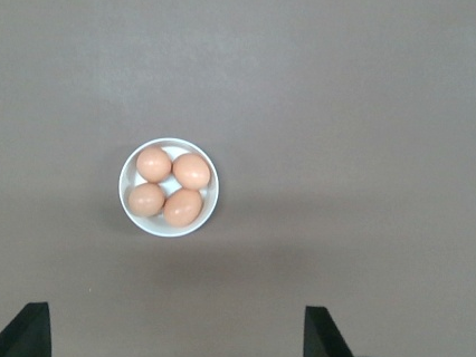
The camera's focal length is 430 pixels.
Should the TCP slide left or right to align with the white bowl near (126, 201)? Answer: left
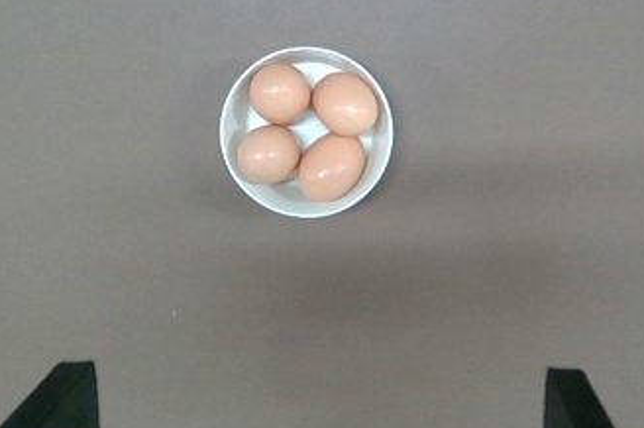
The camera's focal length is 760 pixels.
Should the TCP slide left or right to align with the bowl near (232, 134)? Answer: left
